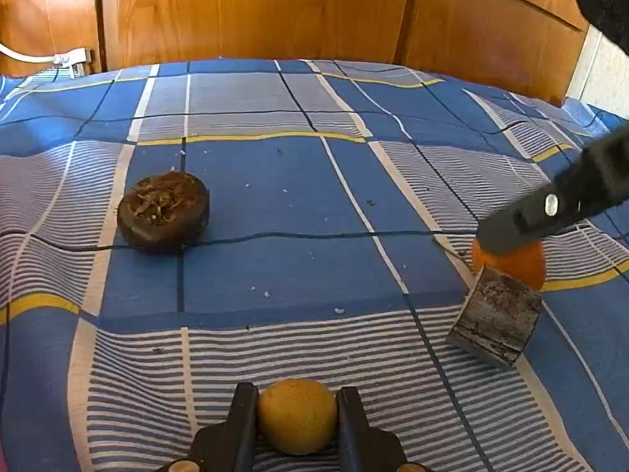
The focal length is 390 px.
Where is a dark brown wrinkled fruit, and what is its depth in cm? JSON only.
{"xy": [163, 211], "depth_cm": 16.0}
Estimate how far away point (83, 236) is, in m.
0.169
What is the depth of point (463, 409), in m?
0.131
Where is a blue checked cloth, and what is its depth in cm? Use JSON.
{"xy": [340, 174], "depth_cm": 23.4}
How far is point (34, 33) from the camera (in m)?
0.312
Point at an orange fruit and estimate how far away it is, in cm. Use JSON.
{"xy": [524, 263], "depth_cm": 15.2}
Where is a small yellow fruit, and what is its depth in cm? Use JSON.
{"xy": [298, 415], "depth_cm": 10.6}
